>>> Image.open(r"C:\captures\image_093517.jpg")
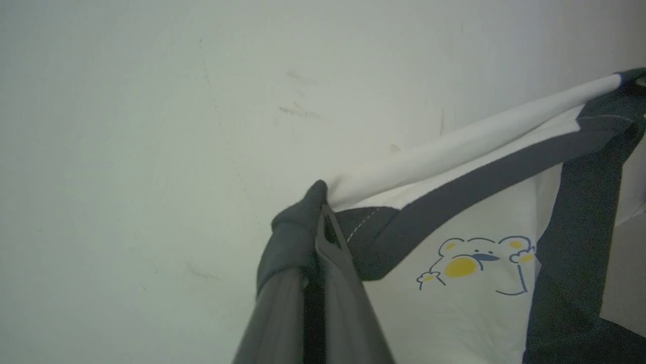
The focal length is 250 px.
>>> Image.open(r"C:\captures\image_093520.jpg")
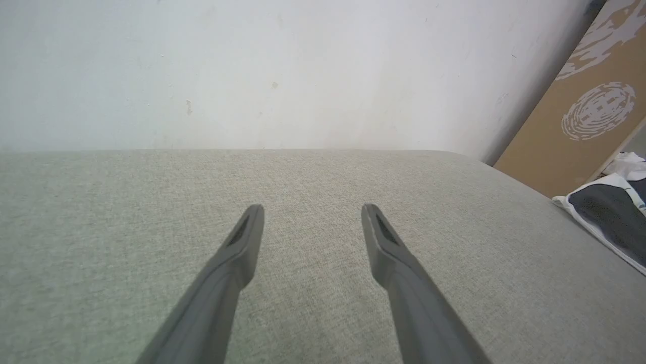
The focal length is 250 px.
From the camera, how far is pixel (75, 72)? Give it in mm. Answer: Maybe 277 millimetres.
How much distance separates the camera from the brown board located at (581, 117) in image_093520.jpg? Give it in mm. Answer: Around 701 millimetres.
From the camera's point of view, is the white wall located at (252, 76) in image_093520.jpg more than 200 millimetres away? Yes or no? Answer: Yes.
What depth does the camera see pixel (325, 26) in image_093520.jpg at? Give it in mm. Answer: 384 millimetres, roughly.
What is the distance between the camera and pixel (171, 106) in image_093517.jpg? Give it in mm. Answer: 152 millimetres, roughly.
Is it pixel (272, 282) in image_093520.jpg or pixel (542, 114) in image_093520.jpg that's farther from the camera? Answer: Looks like pixel (542, 114) in image_093520.jpg.
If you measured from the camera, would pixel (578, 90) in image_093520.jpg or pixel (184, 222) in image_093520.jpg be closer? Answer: Pixel (184, 222) in image_093520.jpg is closer to the camera.
